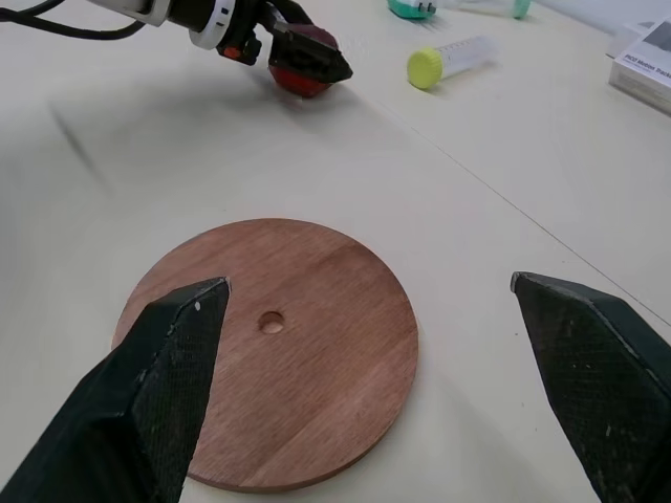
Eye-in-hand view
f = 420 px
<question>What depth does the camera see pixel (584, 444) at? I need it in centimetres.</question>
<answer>Roughly 7.3 centimeters.</answer>
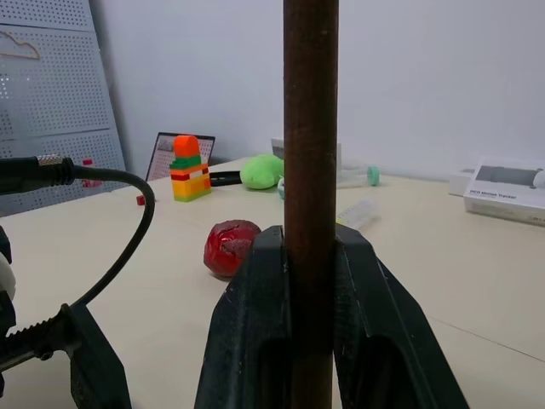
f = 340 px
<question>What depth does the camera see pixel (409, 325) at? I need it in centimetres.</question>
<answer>Roughly 6.1 centimeters.</answer>
